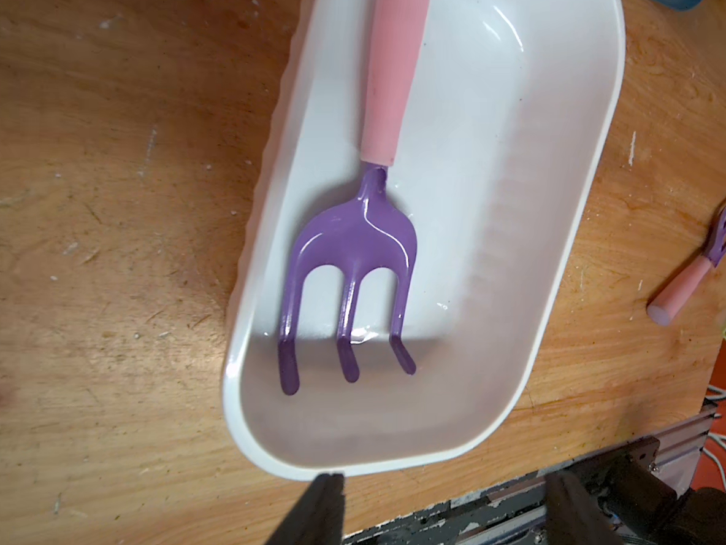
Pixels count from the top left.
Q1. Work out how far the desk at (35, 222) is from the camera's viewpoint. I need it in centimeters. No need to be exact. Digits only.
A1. 18

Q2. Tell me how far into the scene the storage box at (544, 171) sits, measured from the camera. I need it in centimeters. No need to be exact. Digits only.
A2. 23

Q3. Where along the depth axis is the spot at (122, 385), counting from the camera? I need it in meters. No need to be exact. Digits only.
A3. 0.20

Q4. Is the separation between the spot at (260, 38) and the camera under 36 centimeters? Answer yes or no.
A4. Yes.

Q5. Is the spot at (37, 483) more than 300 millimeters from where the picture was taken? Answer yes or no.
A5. No.

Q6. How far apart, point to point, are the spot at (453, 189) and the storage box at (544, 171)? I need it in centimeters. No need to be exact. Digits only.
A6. 5

